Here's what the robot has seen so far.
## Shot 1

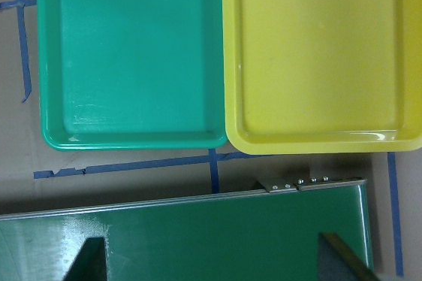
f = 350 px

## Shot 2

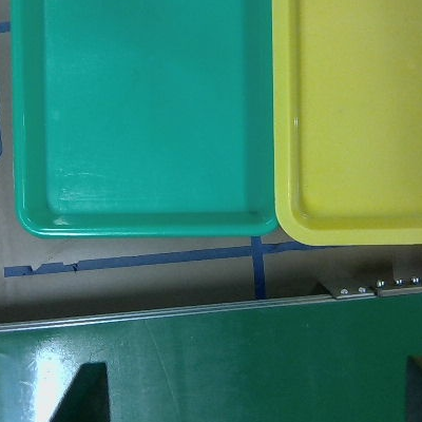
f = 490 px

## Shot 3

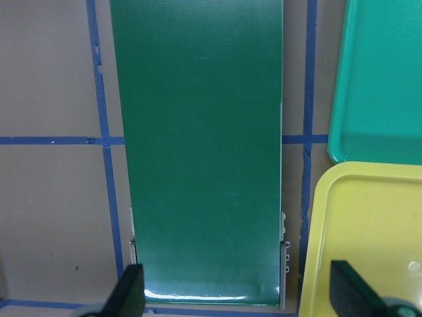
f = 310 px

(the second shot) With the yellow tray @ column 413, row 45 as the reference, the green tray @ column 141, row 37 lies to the left in the picture.
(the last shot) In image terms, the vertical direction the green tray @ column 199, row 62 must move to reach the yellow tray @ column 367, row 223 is down.
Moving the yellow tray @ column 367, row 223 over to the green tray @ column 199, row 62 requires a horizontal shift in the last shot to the left.
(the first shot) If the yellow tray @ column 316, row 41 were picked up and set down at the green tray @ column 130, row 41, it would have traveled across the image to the left.
